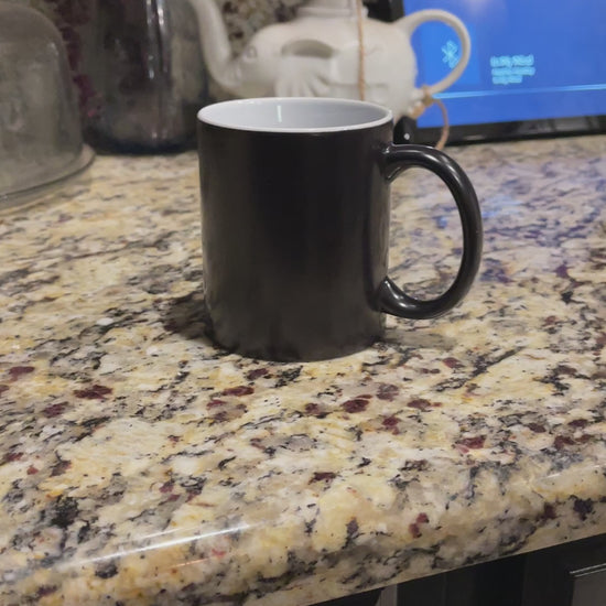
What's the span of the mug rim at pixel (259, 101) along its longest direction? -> I'd say 81 mm.
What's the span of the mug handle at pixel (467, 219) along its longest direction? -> I'd say 67 mm.
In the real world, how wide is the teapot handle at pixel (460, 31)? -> The teapot handle at pixel (460, 31): about 50 mm.
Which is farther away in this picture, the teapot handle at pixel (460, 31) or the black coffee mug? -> My answer is the teapot handle.
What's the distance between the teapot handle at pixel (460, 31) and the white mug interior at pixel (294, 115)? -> Approximately 274 mm.
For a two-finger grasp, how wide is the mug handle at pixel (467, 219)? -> My estimate is 42 mm.
